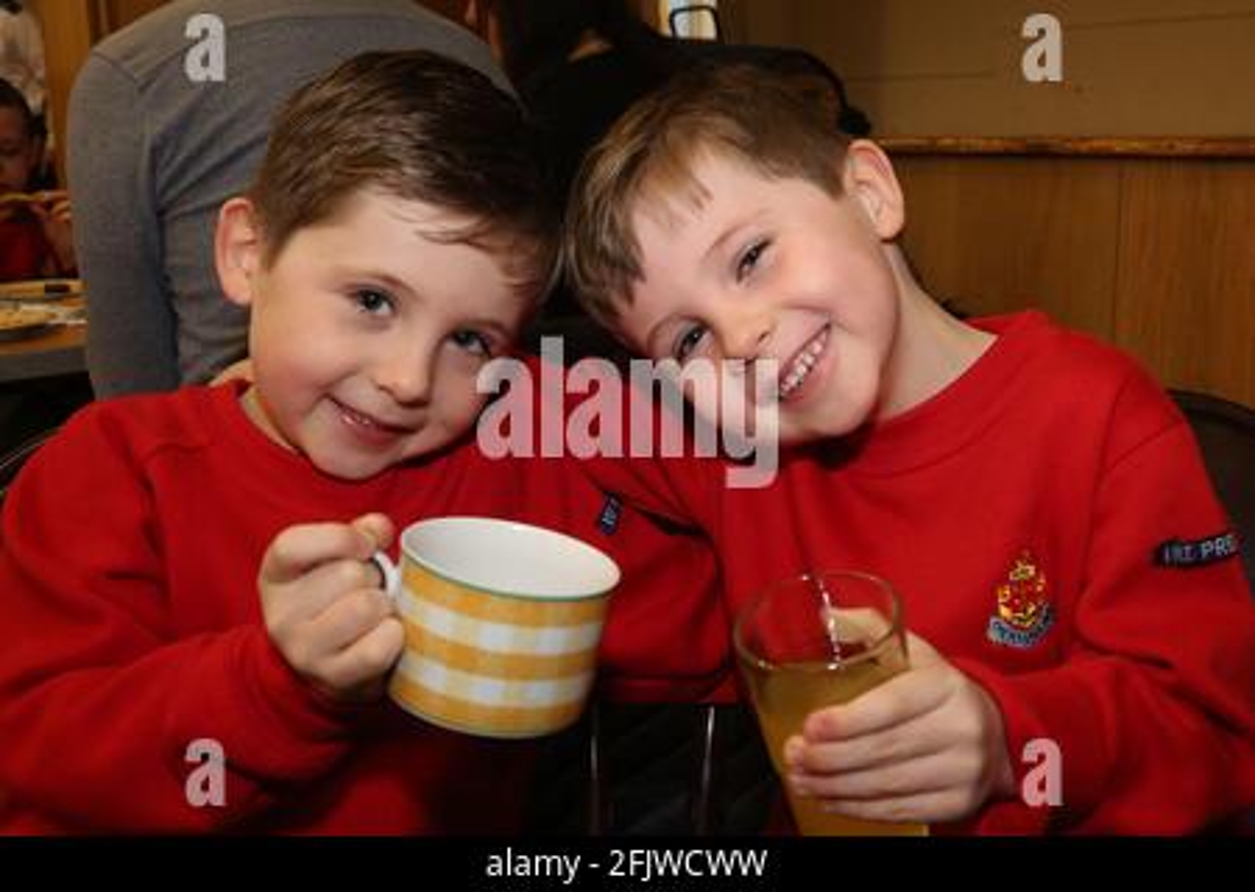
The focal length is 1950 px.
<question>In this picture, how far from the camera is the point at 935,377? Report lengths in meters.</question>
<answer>~1.053m</answer>
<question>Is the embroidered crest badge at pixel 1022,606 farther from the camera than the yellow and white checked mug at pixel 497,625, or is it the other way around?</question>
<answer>the embroidered crest badge</answer>
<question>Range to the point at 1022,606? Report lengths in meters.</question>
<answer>~1.001m</answer>
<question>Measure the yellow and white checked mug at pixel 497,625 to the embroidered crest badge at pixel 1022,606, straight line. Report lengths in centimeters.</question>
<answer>~31.1cm</answer>
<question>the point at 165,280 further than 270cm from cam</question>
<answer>no</answer>
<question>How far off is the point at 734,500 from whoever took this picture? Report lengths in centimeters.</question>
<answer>~107.5cm</answer>
